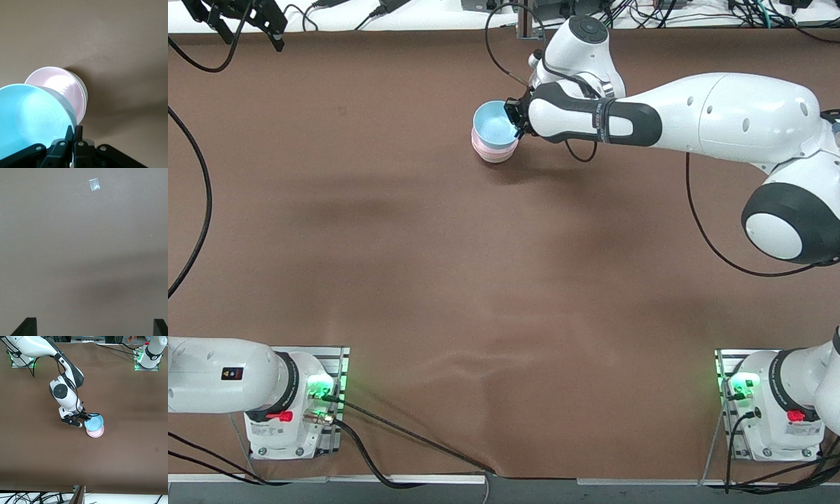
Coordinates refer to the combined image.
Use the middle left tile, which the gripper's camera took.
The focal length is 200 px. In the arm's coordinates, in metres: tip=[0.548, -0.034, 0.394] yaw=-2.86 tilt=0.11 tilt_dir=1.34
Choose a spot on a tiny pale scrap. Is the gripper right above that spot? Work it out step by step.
Tiny pale scrap: pixel (94, 184)
Going straight down, the gripper lands at: (112, 243)
Offset right in the picture ≈ -0.045 m
Offset up in the picture ≈ 0.162 m
Picture right, in the arm's axes = (cos(yaw), sin(yaw)) = (cos(-2.86), sin(-2.86)) = (-0.961, -0.278)
Picture up, in the arm's axes = (-sin(yaw), cos(yaw)) = (0.278, -0.961)
Move = offset right × picture right + offset up × picture up = -0.045 × (-0.961, -0.278) + 0.162 × (0.278, -0.961) = (0.088, -0.143) m
New position = tip + move = (0.548, -0.034) + (0.088, -0.143) = (0.636, -0.177) m
Distance to move = √(0.088² + (-0.143)²) = 0.168 m
Lined up (within 0.02 m)? 0.168 ≥ 0.02, so no
